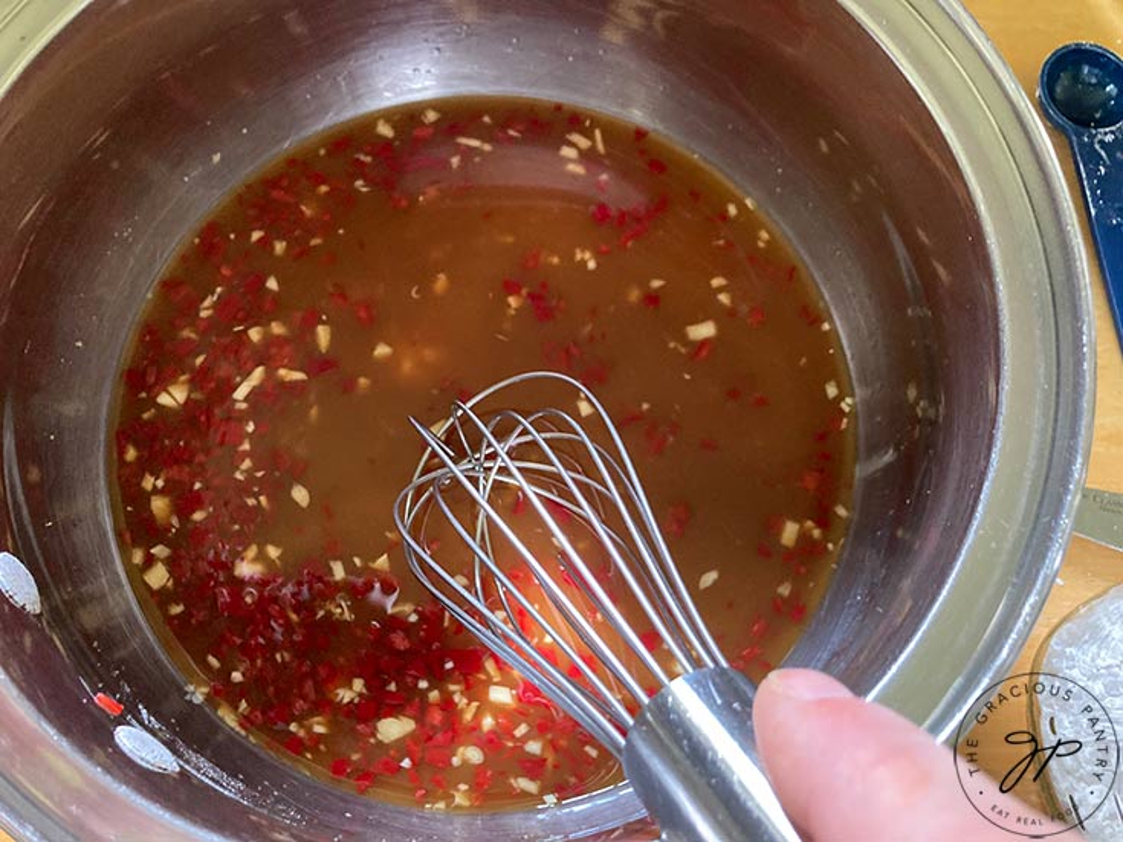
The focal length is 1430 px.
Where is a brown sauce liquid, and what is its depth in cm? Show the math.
Position in the image: (416, 336)
Opposite edges: (141, 599), (789, 251)
Apparent size = √((789 − 141)² + (599 − 251)²) = 736 px
Actual size ≈ 17.1 cm
Depth = focal length × actual size ÷ apparent size = 1430 × 17.1 ÷ 736 = 33.2 cm
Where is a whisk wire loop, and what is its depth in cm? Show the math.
Position in the image: (569, 576)
Opposite edges: (453, 408), (648, 696)
Apparent size = √((648 − 453)² + (696 − 408)²) = 348 px
Actual size ≈ 7.7 cm
Depth = focal length × actual size ÷ apparent size = 1430 × 7.7 ÷ 348 = 31.6 cm
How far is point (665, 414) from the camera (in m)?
0.331
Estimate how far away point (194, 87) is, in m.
0.323
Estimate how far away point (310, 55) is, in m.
0.337
